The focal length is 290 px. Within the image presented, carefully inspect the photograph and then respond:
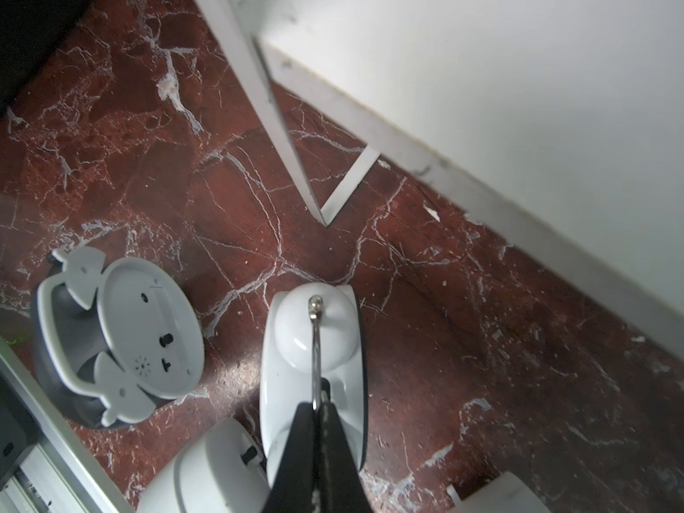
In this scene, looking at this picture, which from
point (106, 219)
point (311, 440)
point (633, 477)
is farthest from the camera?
point (106, 219)

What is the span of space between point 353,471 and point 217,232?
7.78 inches

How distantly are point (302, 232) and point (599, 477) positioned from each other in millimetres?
233

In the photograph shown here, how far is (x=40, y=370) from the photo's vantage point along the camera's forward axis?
10.4 centimetres

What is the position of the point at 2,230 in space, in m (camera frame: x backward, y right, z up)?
(-0.234, -0.313, 0.022)

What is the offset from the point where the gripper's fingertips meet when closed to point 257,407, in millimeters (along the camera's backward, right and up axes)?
(-109, -53, -52)

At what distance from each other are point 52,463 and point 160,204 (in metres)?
0.21

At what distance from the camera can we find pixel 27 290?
8.86 inches

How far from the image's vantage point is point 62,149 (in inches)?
9.47

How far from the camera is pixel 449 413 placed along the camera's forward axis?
0.20 m

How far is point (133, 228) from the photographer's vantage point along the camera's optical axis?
227 mm

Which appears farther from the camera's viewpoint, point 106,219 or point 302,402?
point 106,219

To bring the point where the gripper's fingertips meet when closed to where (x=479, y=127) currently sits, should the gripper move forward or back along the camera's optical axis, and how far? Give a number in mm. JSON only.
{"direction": "back", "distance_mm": 40}

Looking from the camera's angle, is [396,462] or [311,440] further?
[396,462]

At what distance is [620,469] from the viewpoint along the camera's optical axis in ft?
0.63

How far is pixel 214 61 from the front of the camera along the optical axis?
243mm

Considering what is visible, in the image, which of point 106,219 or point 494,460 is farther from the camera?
point 106,219

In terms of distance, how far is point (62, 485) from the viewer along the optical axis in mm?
202

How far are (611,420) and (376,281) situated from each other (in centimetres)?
16.0

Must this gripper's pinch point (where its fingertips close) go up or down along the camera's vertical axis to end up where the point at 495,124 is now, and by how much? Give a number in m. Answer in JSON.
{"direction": "up", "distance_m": 0.072}

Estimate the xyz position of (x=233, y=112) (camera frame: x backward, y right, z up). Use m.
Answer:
(-0.236, -0.094, 0.114)

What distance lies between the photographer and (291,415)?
0.11m

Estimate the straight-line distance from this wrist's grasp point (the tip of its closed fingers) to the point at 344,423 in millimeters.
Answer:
35

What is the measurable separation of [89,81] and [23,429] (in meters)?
0.28

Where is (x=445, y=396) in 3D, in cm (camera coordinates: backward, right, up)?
(-20.1, 6.7, -8.6)

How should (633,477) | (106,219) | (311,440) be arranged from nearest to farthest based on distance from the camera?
1. (311,440)
2. (633,477)
3. (106,219)

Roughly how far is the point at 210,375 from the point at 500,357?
8.02 inches
